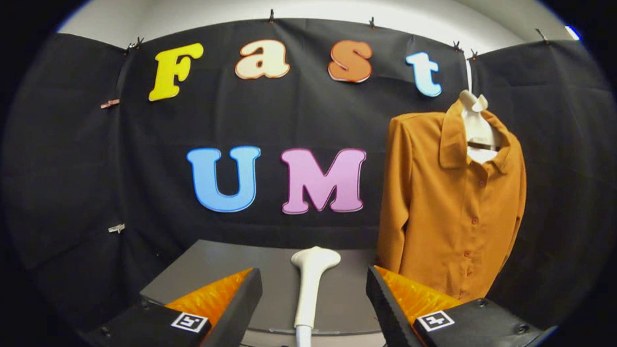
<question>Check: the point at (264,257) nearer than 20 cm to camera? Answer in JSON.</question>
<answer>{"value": false}</answer>
